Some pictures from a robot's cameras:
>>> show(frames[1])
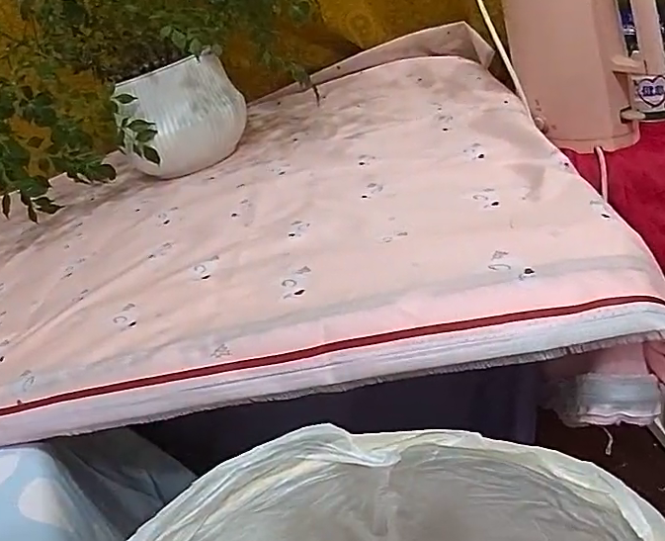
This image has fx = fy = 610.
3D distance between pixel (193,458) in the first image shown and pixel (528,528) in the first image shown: 39.9 centimeters.
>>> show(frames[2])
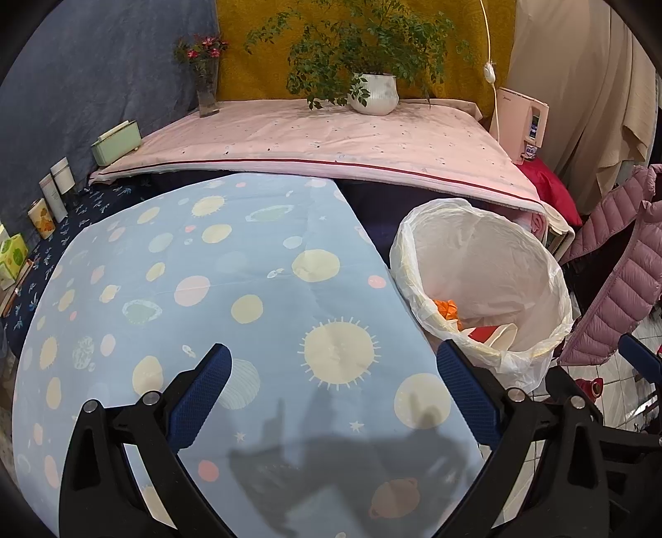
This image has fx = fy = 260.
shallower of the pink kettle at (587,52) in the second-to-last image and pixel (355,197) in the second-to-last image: Pixel (355,197) in the second-to-last image.
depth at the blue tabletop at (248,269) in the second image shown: 28.4 centimeters.
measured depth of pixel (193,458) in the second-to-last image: 56.9 centimeters.
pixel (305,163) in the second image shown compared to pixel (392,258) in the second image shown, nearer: Pixel (392,258) in the second image shown.
